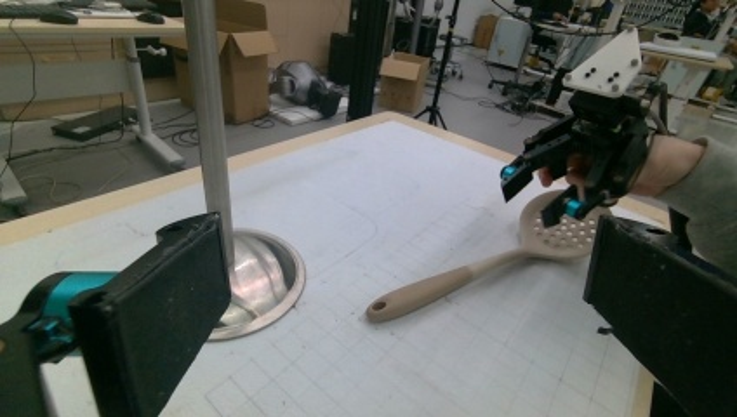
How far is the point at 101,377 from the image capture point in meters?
0.055

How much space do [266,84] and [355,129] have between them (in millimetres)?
1786

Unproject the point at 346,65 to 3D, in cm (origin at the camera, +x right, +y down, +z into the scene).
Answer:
(-18.0, -117.6, 309.2)

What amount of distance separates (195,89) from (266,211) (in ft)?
0.719

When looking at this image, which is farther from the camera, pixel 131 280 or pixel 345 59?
pixel 345 59

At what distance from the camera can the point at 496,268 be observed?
413mm

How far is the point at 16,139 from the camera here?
1780 mm

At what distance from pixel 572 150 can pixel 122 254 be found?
449 millimetres

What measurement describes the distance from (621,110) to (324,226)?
315 millimetres

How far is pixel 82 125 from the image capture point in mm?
1912

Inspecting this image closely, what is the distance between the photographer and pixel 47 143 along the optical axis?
1.789 meters

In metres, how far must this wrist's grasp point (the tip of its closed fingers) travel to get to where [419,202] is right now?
0.411

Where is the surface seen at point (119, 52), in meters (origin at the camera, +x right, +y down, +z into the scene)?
(-1.193, -0.743, 1.787)

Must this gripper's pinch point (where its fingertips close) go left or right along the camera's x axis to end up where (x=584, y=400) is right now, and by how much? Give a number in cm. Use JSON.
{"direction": "right", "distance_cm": 16.0}

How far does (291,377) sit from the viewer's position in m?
0.279

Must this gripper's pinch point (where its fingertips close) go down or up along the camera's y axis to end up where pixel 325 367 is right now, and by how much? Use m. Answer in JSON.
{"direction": "down", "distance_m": 0.115}

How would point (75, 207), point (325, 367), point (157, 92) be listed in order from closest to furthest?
1. point (325, 367)
2. point (75, 207)
3. point (157, 92)

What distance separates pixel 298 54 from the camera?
120.82 inches

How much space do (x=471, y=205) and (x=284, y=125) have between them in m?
1.987

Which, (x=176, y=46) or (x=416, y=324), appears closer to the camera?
(x=416, y=324)

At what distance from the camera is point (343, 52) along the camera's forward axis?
3052mm

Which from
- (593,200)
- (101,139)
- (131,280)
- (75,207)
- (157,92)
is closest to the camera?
(131,280)

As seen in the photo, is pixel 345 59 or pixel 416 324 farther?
pixel 345 59

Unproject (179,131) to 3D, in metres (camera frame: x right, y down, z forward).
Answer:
(-1.039, -0.425, 2.066)

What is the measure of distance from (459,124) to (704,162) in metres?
2.564

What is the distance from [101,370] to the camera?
2.14 inches

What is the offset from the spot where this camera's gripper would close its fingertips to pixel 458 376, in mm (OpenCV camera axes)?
(61, 125, 184)
